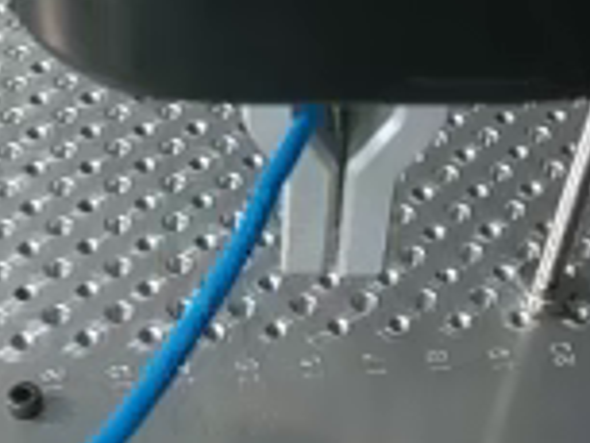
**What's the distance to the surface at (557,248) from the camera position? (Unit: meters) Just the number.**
0.373

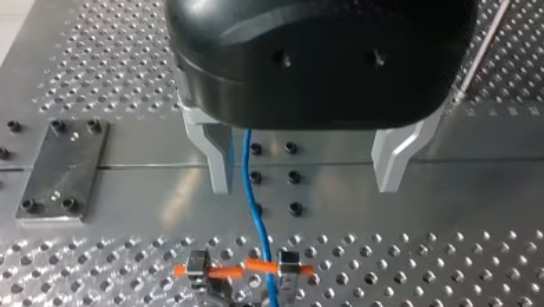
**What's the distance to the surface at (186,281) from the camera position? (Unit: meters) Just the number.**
0.288

